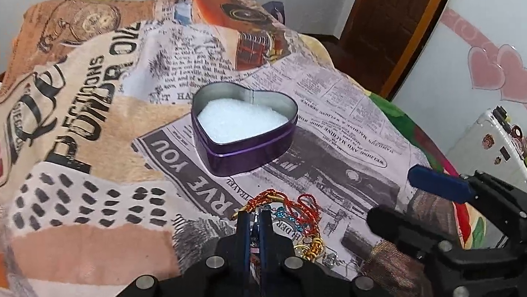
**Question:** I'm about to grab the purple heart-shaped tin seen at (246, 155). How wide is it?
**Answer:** ~8.9 cm

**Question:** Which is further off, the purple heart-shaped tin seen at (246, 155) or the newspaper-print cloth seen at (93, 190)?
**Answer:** the purple heart-shaped tin

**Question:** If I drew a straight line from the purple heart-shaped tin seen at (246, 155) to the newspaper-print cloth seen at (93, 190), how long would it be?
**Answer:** ~12.1 cm

